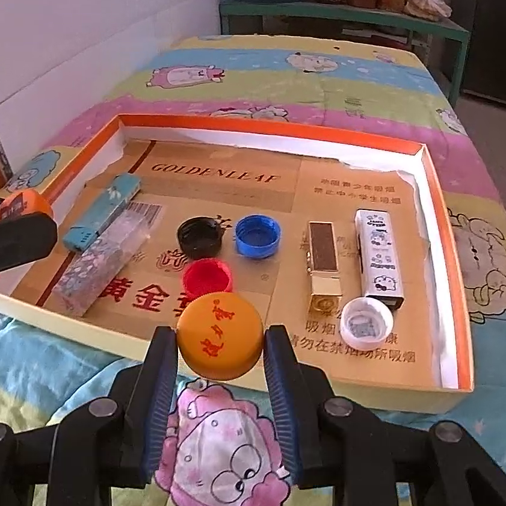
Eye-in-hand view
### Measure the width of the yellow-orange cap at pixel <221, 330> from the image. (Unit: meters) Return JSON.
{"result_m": 0.029}

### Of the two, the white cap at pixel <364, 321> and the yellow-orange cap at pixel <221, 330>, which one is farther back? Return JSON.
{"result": "white cap"}

